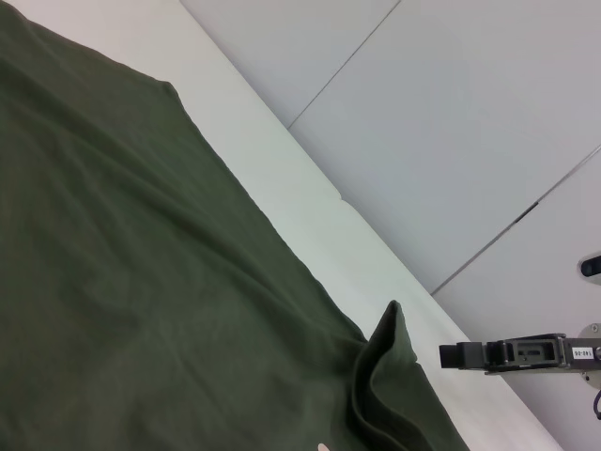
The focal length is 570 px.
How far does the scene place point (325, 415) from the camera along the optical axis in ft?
1.25

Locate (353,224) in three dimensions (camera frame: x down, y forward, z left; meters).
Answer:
(-0.008, 0.849, -0.088)

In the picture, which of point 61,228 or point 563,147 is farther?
point 563,147

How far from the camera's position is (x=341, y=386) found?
0.41 meters

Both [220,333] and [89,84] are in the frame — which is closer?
[220,333]

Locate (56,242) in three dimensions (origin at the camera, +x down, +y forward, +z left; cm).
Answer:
(0.7, 32.1, 13.2)

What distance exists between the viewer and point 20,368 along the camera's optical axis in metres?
0.24

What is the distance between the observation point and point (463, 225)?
34.91 inches

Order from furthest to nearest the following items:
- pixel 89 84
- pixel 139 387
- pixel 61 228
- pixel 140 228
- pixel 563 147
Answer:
pixel 563 147 > pixel 89 84 > pixel 140 228 > pixel 61 228 > pixel 139 387

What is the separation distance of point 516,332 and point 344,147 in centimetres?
40.0

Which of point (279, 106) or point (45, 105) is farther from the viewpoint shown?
point (279, 106)

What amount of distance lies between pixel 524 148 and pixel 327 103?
33.4 cm

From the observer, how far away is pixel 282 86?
1.04m

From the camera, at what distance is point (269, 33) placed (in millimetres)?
1052

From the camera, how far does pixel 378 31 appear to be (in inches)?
37.48

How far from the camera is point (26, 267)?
29.1 cm

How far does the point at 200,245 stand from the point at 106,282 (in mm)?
119

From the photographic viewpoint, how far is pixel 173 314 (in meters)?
0.35

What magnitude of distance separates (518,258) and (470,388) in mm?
262

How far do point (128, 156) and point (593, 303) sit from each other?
26.39 inches

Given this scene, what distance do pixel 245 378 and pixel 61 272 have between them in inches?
4.97

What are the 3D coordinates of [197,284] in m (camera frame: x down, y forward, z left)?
(0.038, 0.395, 0.067)

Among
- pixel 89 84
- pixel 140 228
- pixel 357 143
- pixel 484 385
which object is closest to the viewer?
pixel 140 228
